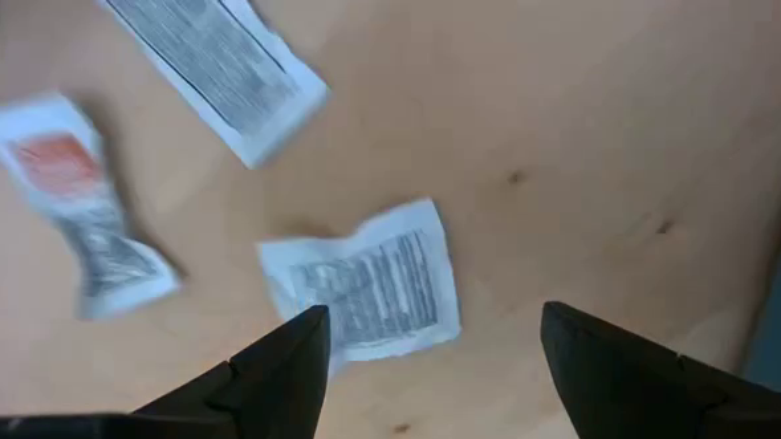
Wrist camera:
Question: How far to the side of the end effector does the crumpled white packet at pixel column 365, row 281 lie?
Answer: Left: 0.019 metres

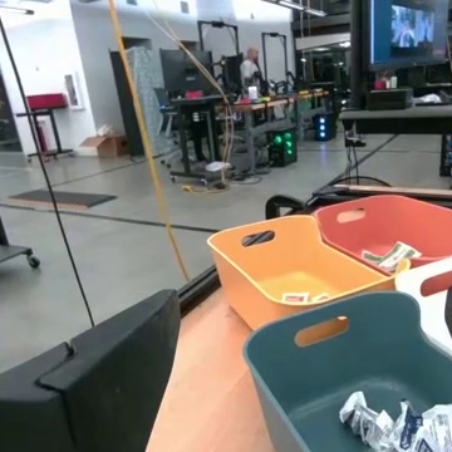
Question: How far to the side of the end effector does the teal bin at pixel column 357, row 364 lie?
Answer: Right: 0.060 metres

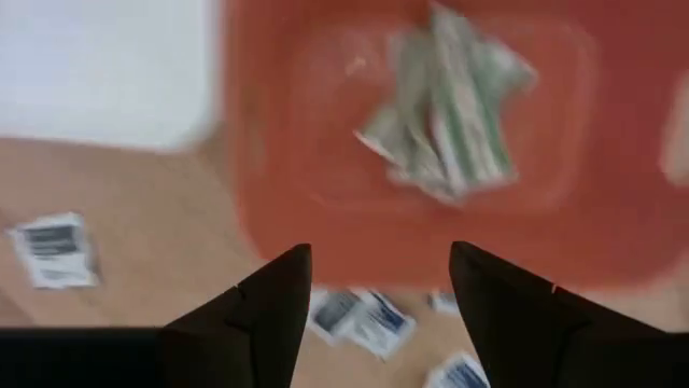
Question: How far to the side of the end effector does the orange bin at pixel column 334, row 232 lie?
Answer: Left: 0.017 metres

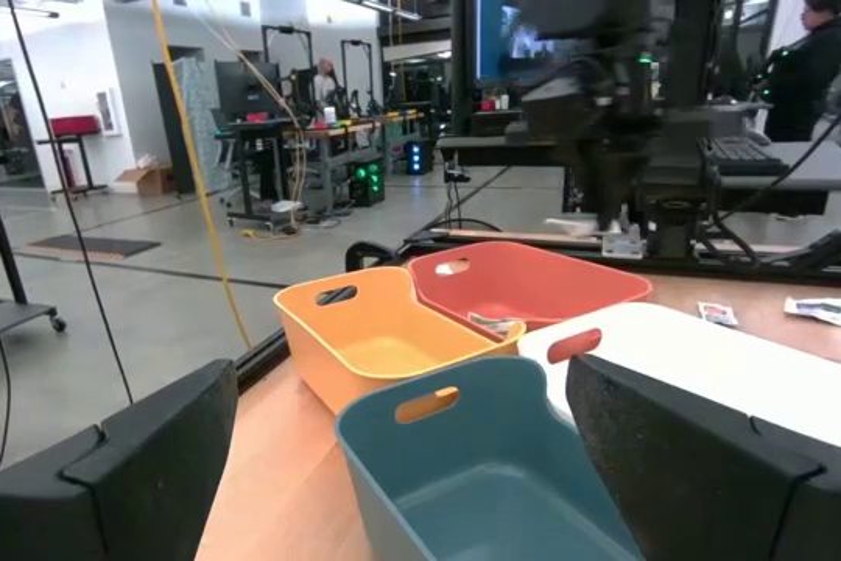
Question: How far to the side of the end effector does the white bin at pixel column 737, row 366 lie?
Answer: Right: 0.229 metres

